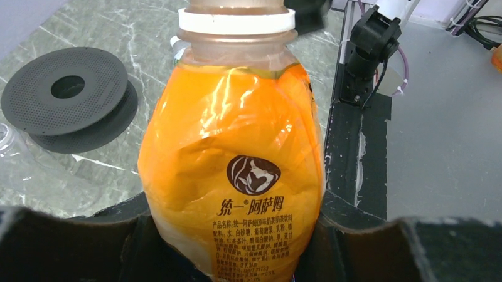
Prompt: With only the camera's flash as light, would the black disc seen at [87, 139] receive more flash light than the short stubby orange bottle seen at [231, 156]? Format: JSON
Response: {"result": "no"}

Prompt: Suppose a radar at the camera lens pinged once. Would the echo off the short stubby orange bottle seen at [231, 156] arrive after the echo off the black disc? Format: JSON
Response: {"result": "no"}

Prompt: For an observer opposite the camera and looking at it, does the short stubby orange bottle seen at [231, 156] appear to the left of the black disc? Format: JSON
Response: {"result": "yes"}

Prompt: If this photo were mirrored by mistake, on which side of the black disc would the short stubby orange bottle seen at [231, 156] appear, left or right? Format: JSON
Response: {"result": "left"}

